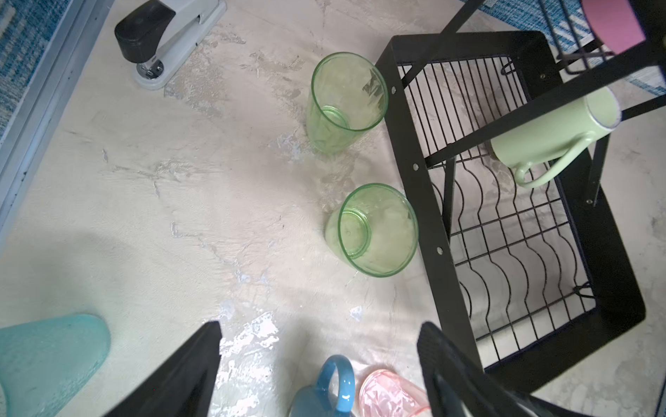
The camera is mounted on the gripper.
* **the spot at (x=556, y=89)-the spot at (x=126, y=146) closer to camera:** The spot at (x=556, y=89)
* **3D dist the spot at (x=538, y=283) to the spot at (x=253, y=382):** 42 centimeters
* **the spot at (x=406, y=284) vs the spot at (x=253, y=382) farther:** The spot at (x=406, y=284)
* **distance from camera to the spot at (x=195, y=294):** 25 centimeters
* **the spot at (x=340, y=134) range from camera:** 24 centimeters
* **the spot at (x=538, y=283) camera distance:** 38 centimeters
